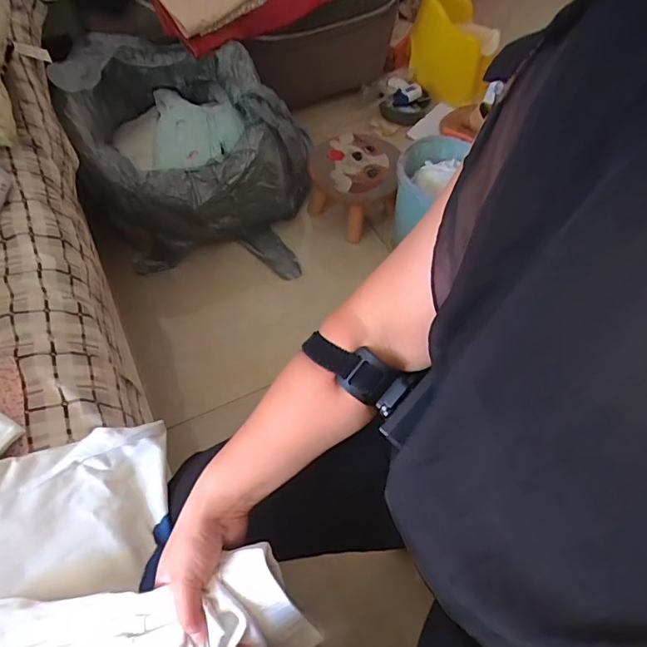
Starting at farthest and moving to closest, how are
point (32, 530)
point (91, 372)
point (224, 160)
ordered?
point (224, 160), point (91, 372), point (32, 530)

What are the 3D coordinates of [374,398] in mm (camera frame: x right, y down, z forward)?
(40, 59, 374)

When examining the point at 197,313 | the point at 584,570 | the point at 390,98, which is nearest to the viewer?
the point at 584,570

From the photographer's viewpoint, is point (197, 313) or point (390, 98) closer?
point (197, 313)

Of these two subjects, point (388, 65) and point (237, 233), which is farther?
point (388, 65)

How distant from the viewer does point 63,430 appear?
1.759ft

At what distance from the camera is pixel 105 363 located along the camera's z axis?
0.623 m

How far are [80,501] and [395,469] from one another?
1.138ft

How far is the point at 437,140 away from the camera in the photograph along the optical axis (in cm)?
120.8

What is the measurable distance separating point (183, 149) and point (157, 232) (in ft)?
0.793

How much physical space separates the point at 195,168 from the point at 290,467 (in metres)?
1.015

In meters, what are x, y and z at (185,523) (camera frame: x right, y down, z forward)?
(-0.111, 0.161, 0.382)

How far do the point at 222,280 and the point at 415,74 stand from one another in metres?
1.038

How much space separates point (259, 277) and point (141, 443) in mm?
873

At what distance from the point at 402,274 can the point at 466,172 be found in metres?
0.098

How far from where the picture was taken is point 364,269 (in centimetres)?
139.3

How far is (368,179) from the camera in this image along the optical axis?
1.316m

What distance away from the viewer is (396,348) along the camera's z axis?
363 millimetres

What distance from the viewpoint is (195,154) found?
48.28 inches

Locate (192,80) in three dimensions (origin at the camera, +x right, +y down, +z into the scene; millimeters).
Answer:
(-383, -711, 1385)

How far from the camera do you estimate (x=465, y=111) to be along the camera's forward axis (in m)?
1.359

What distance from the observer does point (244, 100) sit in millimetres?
1204

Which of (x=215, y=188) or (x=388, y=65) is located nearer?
(x=215, y=188)
